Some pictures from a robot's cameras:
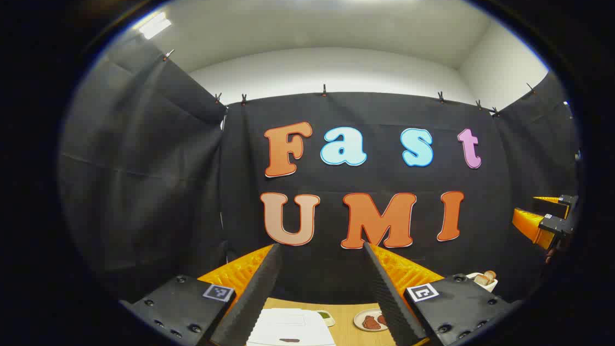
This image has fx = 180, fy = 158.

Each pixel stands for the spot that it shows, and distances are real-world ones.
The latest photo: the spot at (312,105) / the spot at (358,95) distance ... 29.1 centimeters
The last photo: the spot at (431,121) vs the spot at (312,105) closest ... the spot at (431,121)
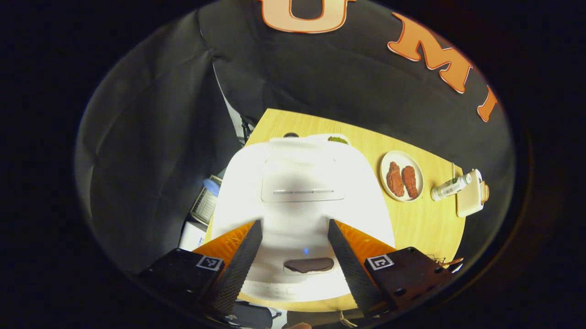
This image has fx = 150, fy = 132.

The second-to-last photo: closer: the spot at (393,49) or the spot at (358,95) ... the spot at (358,95)
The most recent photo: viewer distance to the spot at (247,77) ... 57.0 centimeters
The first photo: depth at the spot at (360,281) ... 67.9 centimeters
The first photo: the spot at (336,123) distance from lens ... 90.0 centimeters
